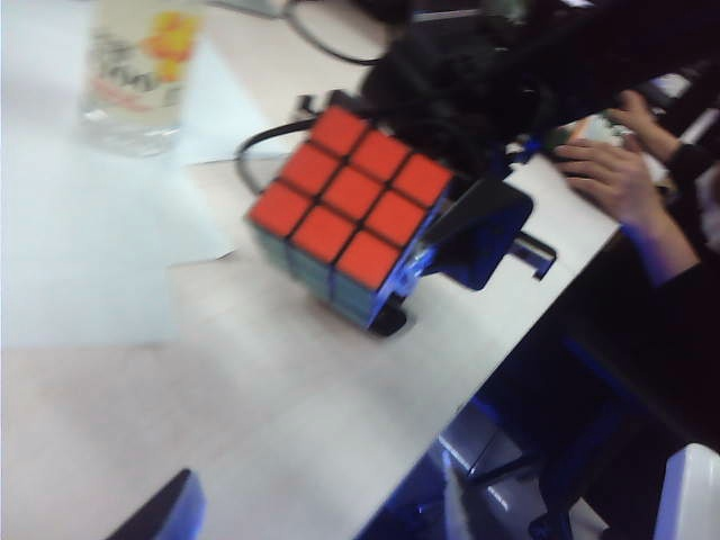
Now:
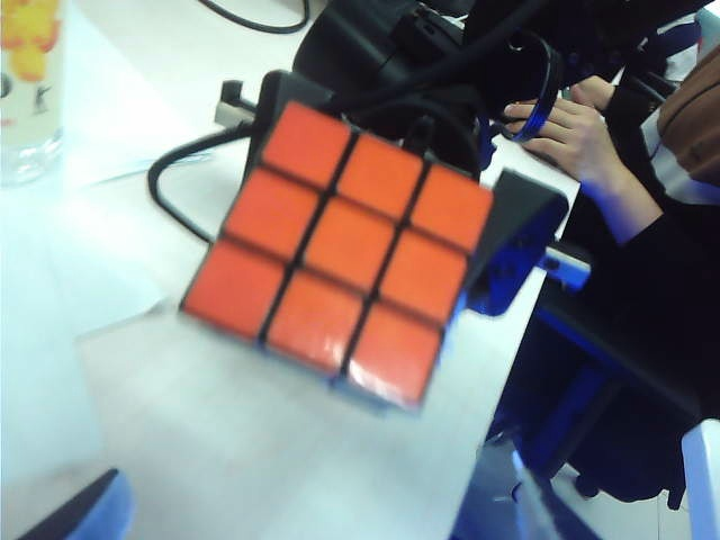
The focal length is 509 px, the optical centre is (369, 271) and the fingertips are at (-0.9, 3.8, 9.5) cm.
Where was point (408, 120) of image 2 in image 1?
[430, 134]
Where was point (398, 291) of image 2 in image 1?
[377, 224]
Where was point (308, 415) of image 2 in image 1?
[325, 352]
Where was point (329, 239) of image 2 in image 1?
[340, 188]
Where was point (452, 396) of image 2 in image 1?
[446, 366]
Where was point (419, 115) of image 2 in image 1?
[437, 131]
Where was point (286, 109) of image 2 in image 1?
[330, 109]
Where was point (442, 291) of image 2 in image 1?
[405, 229]
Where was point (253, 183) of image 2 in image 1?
[300, 151]
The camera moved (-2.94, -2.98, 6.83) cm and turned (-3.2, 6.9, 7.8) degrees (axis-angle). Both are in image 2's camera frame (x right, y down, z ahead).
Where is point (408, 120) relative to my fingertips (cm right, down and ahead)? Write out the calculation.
Match in image 1: (430, 134)
Lens distortion: small
Without the rotation = (430, 134) rotated by (3.2, -6.9, -7.8) degrees = (348, 101)
Shift in x = 348 - 408 = -60 px
Pixels from centre = 348 - 369 = -21 px
Depth = (focal length × move right - pixels from centre × move ahead) / shift = (509 × (-2.94) - (-21) × 6.83) / (-60) = (-1496.46 - (-143.43)) / (-60) = -1353.03 / (-60) = 22.6 cm
Right of the camera = (x - centre x) × depth / focal length = (408 - 369) × 22.6 / 509 = 1.7 cm
Down from the camera = (y - centre y) × depth / focal length = (120 - 271) × 22.6 / 509 = -6.7 cm
Offset = (right, down, depth) - fingertips = (1.7, -6.7, 22.6) - (-0.9, 3.8, 9.5) = (2.6, -10.5, 13.1) cm
Between the fingers? no
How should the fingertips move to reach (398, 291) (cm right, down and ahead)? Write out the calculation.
Match in image 1: (377, 224)
Lens distortion: small
Without the rotation = (377, 224) rotated by (3.2, -6.9, -7.8) degrees = (307, 198)
Shift in y = 198 - 291 = -93 px
Pixels from centre = 198 - 271 = -73 px
Depth = (focal length × move down - pixels from centre × move ahead) / shift = (509 × (-2.98) - (-73) × 6.83) / (-93) = (-1516.82 - (-498.59)) / (-93) = -1018.23 / (-93) = 10.9 cm
Right of the camera = (x - centre x) × depth / focal length = (398 - 369) × 10.9 / 509 = 0.6 cm
Down from the camera = (y - centre y) × depth / focal length = (291 - 271) × 10.9 / 509 = 0.4 cm
Offset = (right, down, depth) - fingertips = (0.6, 0.4, 10.9) - (-0.9, 3.8, 9.5) = (1.5, -3.4, 1.4) cm
Between the fingers? no
